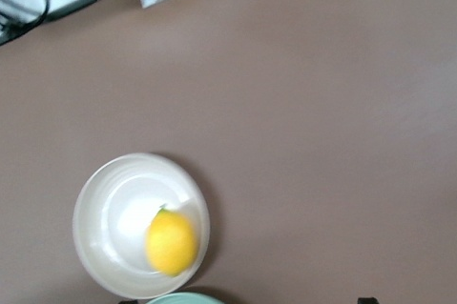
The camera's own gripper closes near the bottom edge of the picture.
Q: Looking at the image, is the lemon situated on the gripper's left or right?
A: left
Q: Report the distance the lemon lies ahead of the fingertips along the gripper's heading. Use centimeters. Number only.
A: 28.5
